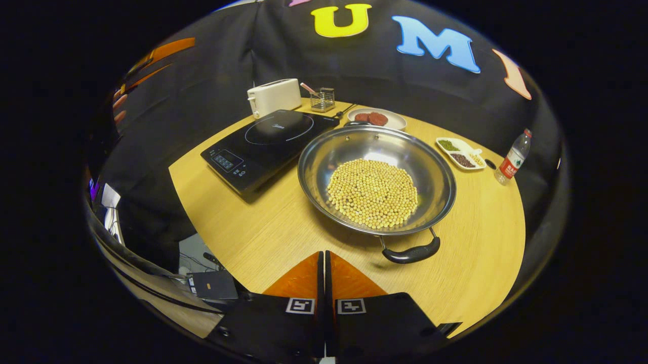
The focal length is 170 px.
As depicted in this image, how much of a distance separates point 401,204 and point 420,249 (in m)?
0.123

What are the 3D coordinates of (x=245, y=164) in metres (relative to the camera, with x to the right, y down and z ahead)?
(-0.162, -0.049, 0.303)

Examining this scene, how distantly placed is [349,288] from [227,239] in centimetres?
24.6

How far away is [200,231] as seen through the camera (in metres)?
0.246

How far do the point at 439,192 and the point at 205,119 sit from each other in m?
1.341

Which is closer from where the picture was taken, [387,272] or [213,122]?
[387,272]

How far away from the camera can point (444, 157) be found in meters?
0.378

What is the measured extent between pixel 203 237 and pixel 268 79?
1.002 m

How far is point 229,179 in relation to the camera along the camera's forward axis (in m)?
0.275

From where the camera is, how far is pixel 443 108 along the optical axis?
469mm

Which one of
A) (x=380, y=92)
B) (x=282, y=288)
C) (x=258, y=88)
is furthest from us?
(x=380, y=92)

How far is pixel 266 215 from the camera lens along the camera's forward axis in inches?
10.85

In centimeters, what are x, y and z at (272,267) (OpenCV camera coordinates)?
(-7.9, 13.9, 20.6)

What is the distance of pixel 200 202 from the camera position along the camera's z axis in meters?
0.298

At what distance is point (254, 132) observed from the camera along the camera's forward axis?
1.351 feet

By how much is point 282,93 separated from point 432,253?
0.723 meters

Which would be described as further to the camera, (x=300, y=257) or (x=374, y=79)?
(x=374, y=79)

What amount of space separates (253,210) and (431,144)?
53.4cm

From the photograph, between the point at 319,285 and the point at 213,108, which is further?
the point at 213,108

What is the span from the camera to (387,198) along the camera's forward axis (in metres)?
0.276

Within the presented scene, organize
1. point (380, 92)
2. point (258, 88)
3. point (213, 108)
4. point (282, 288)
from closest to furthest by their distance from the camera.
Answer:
point (282, 288) → point (258, 88) → point (380, 92) → point (213, 108)

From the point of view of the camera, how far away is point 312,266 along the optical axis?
0.114m

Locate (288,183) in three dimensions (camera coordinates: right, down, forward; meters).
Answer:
(-0.074, -0.005, 0.328)
